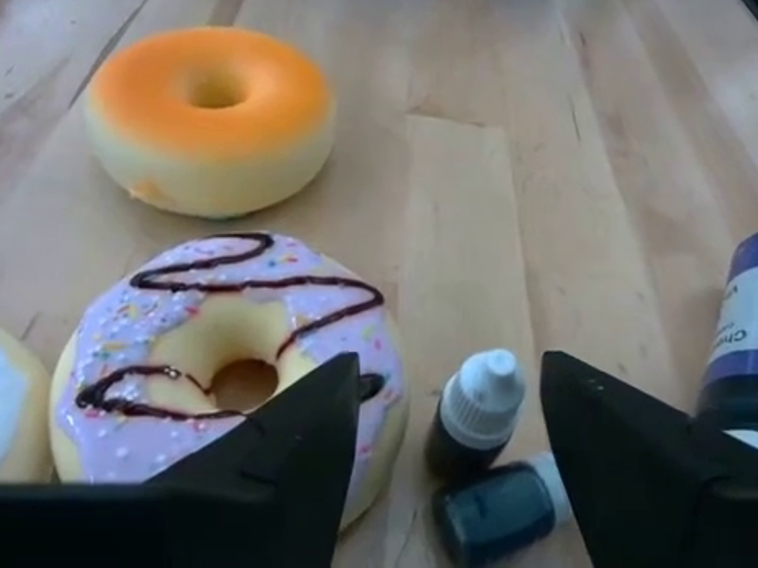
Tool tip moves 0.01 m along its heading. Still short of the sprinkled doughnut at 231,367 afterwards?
yes
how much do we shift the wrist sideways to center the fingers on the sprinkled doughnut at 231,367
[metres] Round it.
left: 0.06 m
